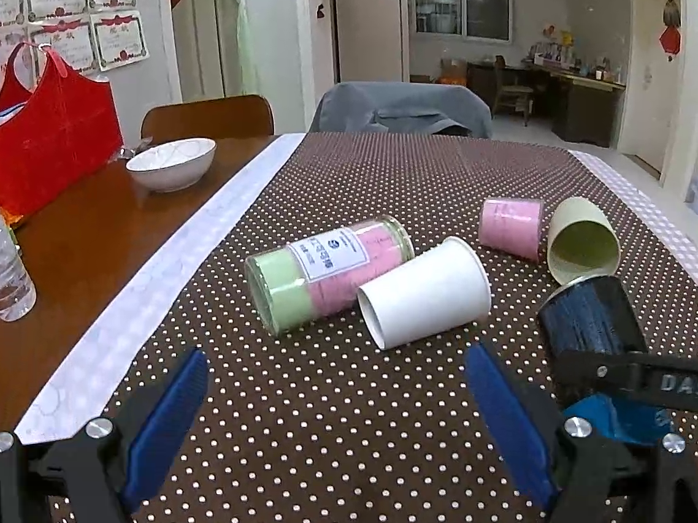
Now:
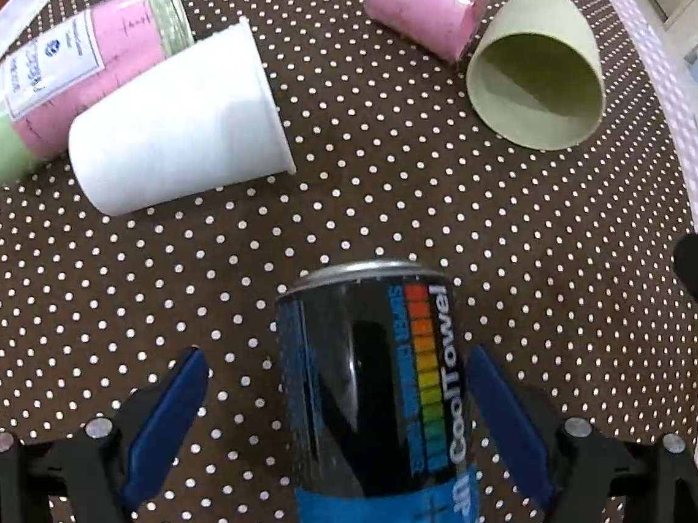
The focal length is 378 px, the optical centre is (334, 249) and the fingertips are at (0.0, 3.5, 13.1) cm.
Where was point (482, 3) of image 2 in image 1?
[542, 218]
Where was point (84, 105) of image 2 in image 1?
[356, 283]
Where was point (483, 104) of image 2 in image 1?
[560, 277]
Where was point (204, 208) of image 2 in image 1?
[444, 341]
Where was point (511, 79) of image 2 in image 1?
[567, 258]
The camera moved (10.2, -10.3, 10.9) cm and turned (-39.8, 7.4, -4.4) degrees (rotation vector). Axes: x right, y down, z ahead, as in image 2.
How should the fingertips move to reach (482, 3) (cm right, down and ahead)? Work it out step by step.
Same point in image 1: (542, 218)
Lens distortion: too large to triangulate
Depth ≈ 17.5 cm
Right of the camera ≈ 8.7 cm
Down from the camera ≈ -14.5 cm
From the fingertips = (right, down, depth) - fingertips = (8.7, -14.5, 17.5) - (0.0, 3.5, 13.1) = (8.7, -18.0, 4.4) cm
Would the fingertips close on that exact spot? no
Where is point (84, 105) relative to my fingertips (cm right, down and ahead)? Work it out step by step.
Same point in image 1: (356, 283)
Lens distortion: too large to triangulate
Depth ≈ 13.7 cm
Right of the camera ≈ -11.6 cm
Down from the camera ≈ -6.6 cm
From the fingertips = (right, down, depth) - fingertips = (-11.6, -6.6, 13.7) - (0.0, 3.5, 13.1) = (-11.6, -10.1, 0.6) cm
Would the fingertips close on that exact spot? no
